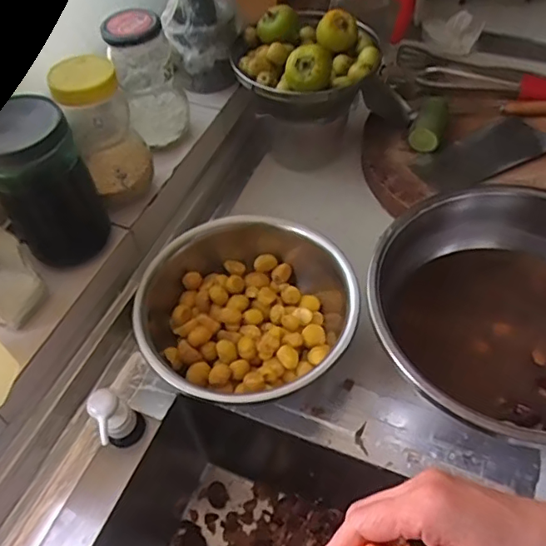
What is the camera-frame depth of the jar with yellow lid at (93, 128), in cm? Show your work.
Opposite edges: (71, 56), (132, 199)
Real size across the line of sight ≈ 17.6 cm
Size in the image = √((132 - 71)² + (199 - 56)²) = 155 px
Focal length ≈ 550 px
Depth = focal length × real size / size in the image = 550 × 17.6 / 155 = 62.5 cm
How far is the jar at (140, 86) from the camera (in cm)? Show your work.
Opposite edges: (123, 9), (171, 144)
Real size across the line of sight ≈ 18.0 cm
Size in the image = √((171 - 123)² + (144 - 9)²) = 143 px
Depth = focal length × real size / size in the image = 550 × 18.0 / 143 = 69.2 cm
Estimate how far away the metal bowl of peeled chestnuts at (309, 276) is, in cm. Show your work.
Opposite edges: (133, 309), (360, 309)
Real size across the line of sight ≈ 26.7 cm
Size in the image = 360 - 133 = 227 px
Depth = focal length × real size / size in the image = 550 × 26.7 / 227 = 64.7 cm
